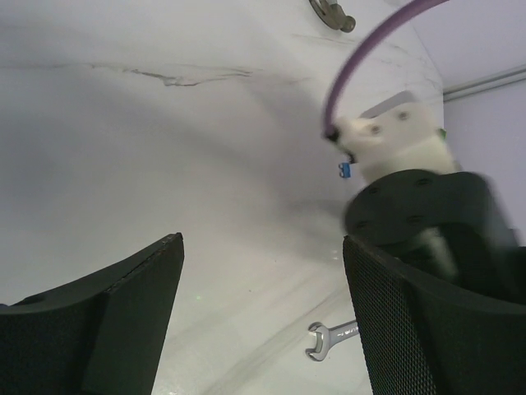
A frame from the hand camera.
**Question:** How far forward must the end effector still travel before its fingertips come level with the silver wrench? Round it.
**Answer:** 2 cm

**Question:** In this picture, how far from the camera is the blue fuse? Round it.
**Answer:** 40 cm

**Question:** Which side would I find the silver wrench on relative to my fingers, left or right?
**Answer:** right

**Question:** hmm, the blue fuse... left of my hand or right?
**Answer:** right

